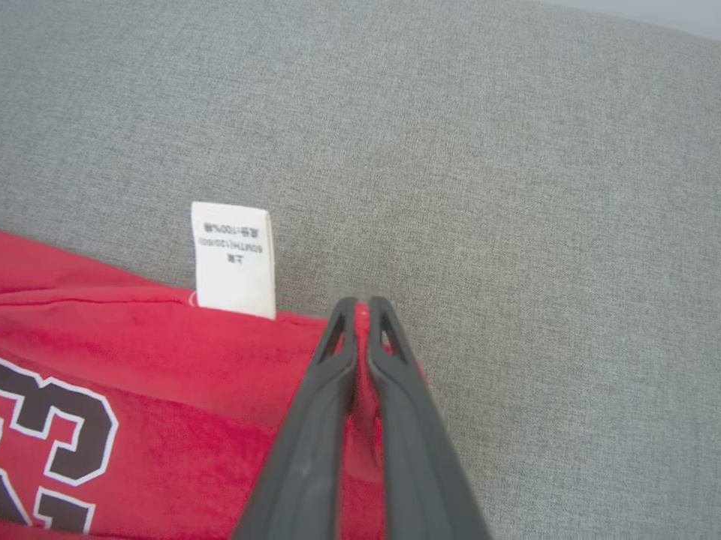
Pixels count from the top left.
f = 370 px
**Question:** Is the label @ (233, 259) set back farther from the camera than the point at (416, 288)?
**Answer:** No

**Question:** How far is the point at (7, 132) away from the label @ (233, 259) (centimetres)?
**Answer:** 19.5 centimetres

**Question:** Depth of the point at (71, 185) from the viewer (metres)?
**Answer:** 0.193 metres

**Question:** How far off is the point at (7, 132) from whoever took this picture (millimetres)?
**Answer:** 204 millimetres

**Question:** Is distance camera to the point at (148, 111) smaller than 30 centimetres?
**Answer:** Yes

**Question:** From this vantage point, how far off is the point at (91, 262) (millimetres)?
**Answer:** 179 millimetres

